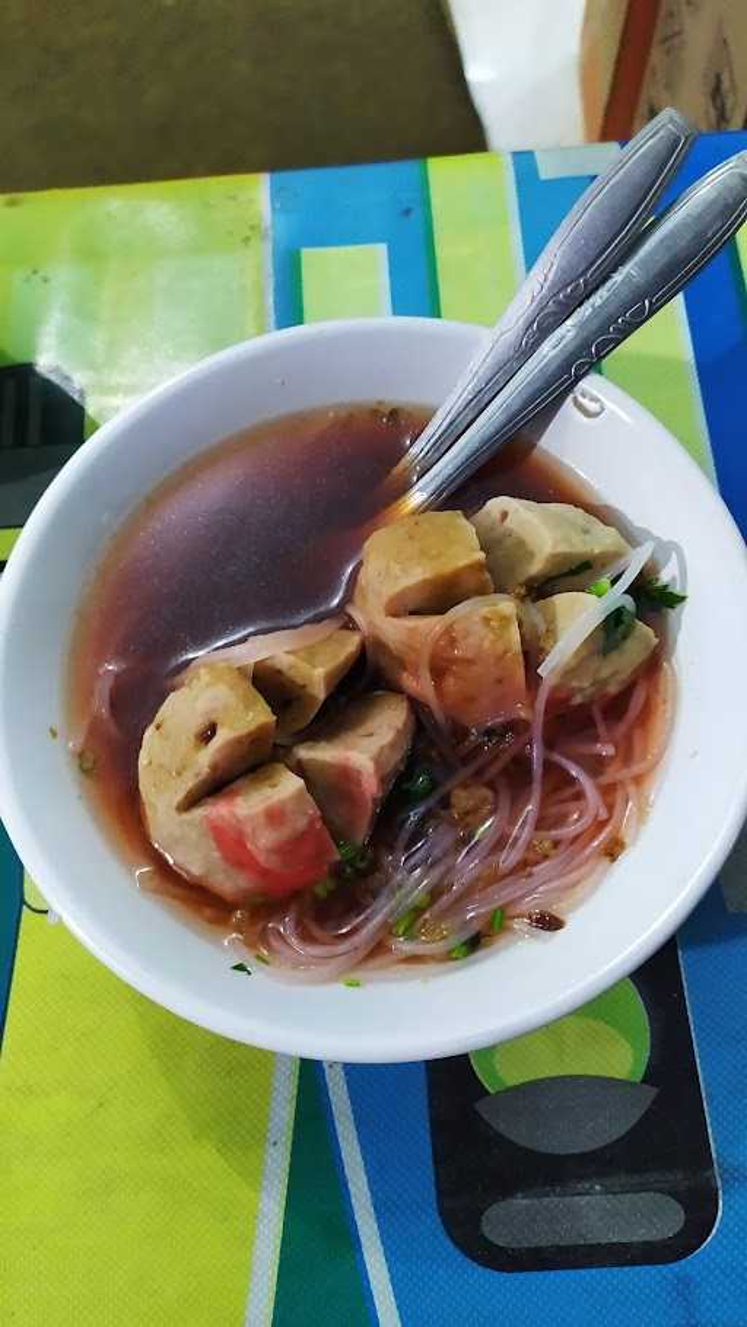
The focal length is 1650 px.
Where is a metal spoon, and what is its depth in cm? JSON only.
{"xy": [562, 276], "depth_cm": 36.1}
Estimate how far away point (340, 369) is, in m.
0.39
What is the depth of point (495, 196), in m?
0.46
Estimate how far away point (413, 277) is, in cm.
45.3
